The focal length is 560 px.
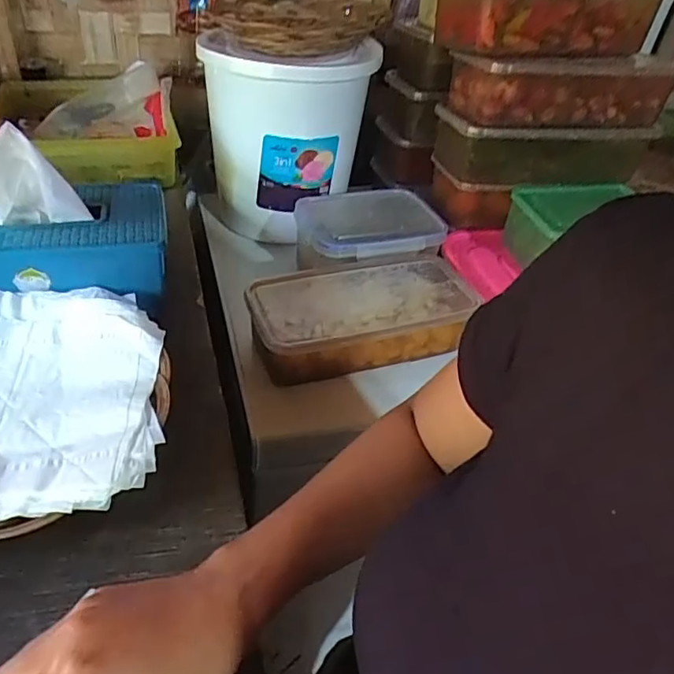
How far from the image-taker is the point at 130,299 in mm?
497

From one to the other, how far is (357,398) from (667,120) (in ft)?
1.644

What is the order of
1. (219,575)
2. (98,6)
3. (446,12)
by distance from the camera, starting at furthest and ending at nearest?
(98,6) > (446,12) > (219,575)

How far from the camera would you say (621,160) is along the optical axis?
0.741 metres

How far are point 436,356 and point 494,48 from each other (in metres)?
0.336

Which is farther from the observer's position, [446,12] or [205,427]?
[446,12]

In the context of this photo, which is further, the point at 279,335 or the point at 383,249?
the point at 383,249

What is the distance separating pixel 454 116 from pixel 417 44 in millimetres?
155

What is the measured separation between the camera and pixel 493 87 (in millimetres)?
641

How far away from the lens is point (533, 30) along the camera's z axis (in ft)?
2.083

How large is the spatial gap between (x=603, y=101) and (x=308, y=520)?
60.2 cm

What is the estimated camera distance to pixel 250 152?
0.748 meters

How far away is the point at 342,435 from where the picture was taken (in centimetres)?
59.9

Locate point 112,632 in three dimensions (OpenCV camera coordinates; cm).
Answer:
(-10.6, 13.9, 25.7)

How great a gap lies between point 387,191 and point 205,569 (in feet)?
1.998

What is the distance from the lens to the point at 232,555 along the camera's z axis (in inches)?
12.27

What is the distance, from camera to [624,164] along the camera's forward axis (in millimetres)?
746

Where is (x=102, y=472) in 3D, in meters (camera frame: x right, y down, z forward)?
(-0.152, 0.087, 0.351)

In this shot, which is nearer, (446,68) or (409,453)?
(409,453)

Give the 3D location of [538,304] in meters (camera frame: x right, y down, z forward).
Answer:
(0.156, -0.026, 0.464)

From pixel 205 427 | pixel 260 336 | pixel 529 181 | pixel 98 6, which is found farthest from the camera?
pixel 98 6

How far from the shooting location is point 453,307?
2.138 ft

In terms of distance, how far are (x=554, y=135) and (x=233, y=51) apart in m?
0.398
